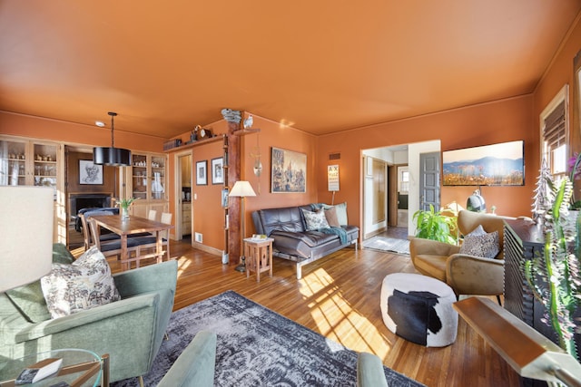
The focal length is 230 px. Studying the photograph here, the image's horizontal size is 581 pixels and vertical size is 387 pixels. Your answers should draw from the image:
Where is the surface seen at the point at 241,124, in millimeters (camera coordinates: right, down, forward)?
(-851, -1209, 3969)

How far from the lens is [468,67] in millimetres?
2531

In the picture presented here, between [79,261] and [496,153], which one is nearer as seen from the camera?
[79,261]

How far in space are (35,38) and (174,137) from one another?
12.5ft

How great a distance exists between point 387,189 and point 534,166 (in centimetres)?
430

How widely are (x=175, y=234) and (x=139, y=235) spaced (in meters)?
2.33

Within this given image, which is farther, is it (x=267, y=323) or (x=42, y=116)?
(x=42, y=116)

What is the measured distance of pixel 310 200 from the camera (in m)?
5.58

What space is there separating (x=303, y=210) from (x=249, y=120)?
77.7 inches

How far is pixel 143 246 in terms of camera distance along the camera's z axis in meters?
3.19

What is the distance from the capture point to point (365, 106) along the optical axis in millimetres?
3703

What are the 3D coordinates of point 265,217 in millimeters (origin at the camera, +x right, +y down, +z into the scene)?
(-433, 409, 3928)

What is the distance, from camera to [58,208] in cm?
442

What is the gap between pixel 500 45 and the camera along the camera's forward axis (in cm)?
215

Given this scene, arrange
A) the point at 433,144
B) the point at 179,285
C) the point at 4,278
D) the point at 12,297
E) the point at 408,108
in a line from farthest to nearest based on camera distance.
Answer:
the point at 433,144, the point at 408,108, the point at 179,285, the point at 12,297, the point at 4,278

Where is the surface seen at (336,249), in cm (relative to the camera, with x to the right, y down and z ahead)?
(81, 100, 400)

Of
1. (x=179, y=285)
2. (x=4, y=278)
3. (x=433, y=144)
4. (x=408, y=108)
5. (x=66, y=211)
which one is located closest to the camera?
(x=4, y=278)

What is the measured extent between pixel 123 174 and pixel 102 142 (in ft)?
2.56

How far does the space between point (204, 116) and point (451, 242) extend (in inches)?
184

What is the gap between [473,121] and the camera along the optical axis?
367 centimetres

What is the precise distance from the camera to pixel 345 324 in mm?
2145

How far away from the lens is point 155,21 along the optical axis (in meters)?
1.83

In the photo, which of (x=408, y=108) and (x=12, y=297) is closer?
(x=12, y=297)
